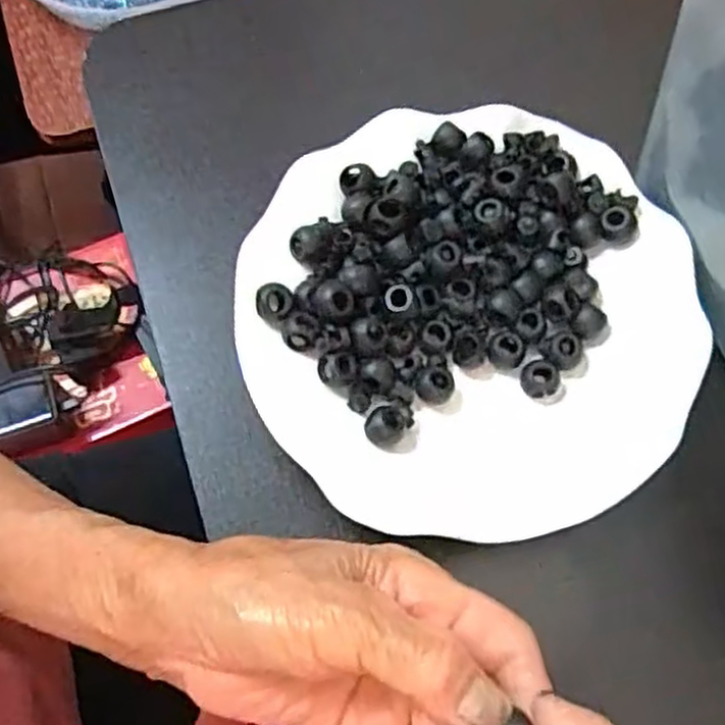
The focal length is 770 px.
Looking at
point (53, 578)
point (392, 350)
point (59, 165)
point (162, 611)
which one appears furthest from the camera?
point (59, 165)

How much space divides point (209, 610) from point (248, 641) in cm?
1.6

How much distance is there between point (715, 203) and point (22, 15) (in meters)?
0.615

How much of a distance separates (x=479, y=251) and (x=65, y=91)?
0.467 meters

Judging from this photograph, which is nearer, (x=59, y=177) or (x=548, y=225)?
(x=548, y=225)

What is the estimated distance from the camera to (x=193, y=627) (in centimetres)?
24.3

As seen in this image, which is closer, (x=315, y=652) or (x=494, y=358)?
(x=315, y=652)

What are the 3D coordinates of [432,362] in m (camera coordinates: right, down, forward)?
(0.029, 0.000, 0.316)

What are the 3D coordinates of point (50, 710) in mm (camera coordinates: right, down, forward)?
(-152, 170, 372)

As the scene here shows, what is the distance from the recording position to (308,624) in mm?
226

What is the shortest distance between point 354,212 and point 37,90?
1.484ft

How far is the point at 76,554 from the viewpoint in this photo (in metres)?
0.278

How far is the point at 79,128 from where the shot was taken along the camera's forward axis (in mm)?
628

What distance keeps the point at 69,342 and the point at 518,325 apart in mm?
526

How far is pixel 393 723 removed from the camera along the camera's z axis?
25.3 cm

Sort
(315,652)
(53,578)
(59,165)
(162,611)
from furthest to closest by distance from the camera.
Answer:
(59,165) → (53,578) → (162,611) → (315,652)

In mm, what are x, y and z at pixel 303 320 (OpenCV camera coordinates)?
(-24, -16, 307)

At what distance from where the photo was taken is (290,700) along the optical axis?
25.4 centimetres

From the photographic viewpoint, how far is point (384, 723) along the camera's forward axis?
0.833ft

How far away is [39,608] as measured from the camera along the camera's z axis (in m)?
0.282

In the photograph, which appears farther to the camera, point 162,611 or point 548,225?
point 548,225

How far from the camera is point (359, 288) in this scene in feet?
1.016
